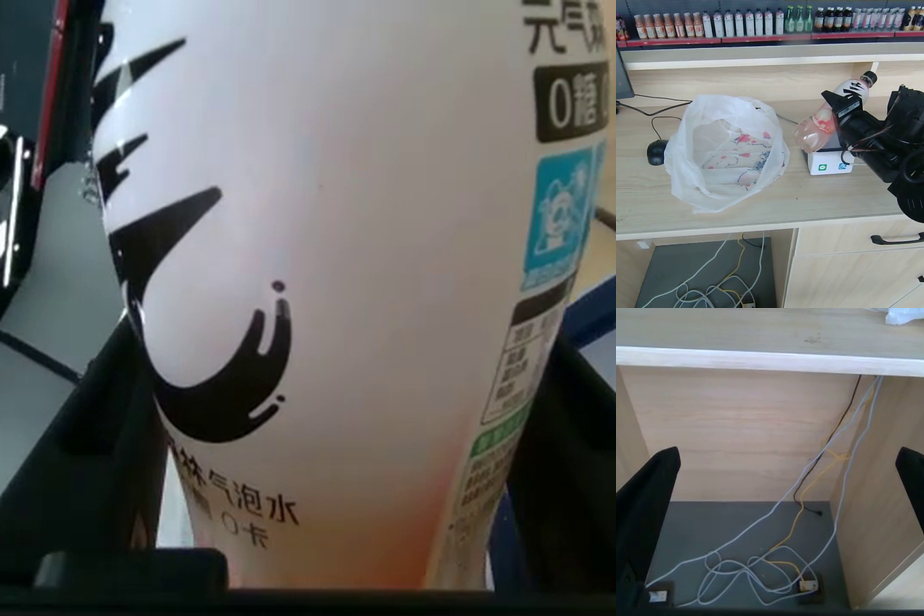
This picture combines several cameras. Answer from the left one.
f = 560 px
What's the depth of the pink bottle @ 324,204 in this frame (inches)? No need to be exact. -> 2 in from the camera.
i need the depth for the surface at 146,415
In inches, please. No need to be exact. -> 3 in.
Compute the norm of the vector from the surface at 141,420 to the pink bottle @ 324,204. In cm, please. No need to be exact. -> ~5 cm
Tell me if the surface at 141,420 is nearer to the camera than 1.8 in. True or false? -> false
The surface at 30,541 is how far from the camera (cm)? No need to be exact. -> 7 cm or so.
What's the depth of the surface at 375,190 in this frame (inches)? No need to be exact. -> Its depth is about 2 in.
